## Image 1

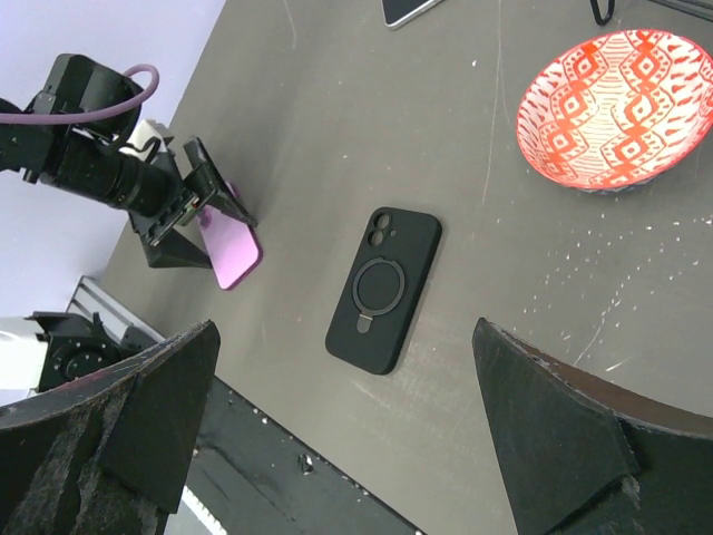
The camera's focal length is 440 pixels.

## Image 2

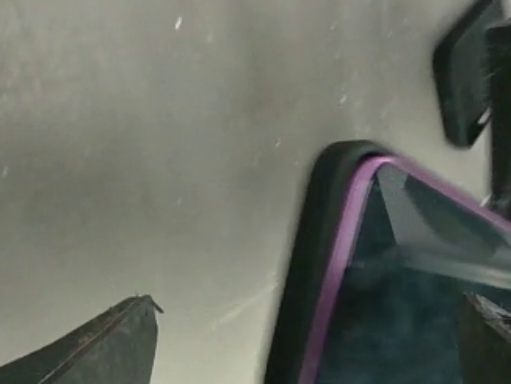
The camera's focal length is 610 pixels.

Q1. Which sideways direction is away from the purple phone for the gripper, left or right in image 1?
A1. right

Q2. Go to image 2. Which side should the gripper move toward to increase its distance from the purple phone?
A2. left

